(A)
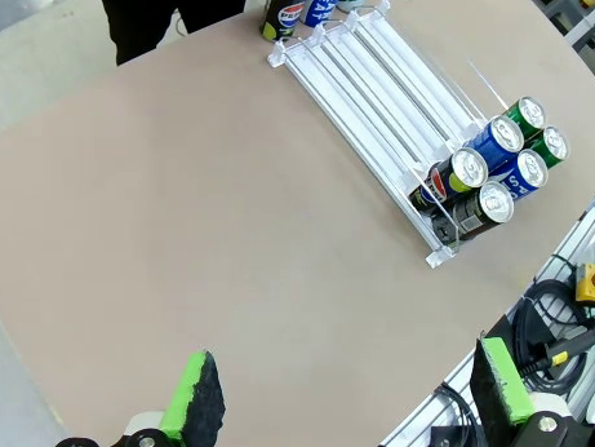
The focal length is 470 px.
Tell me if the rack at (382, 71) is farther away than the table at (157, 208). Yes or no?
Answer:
Yes
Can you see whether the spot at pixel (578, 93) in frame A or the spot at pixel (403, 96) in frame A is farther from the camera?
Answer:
spot at pixel (578, 93) in frame A
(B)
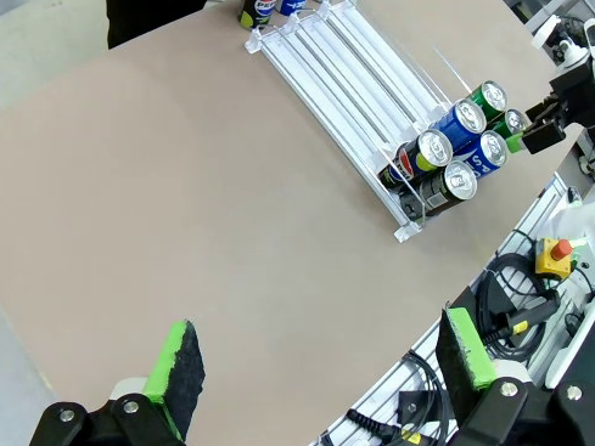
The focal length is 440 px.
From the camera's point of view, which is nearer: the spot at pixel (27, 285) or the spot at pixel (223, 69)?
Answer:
spot at pixel (27, 285)
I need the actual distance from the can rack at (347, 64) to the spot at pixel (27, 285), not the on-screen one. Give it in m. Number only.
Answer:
0.570
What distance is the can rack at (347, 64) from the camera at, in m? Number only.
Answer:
0.680
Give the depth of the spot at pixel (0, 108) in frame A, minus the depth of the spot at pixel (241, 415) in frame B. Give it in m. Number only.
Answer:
0.893
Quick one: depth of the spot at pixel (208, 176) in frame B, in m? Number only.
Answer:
0.563
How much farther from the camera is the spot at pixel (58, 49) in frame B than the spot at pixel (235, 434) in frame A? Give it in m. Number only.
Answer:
0.953
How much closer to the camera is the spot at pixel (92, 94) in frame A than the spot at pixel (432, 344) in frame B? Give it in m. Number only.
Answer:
0.201
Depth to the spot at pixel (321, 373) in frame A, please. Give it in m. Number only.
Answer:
0.533
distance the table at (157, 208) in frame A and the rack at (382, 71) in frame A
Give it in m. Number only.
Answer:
0.401
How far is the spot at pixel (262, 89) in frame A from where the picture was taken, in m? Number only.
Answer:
0.632
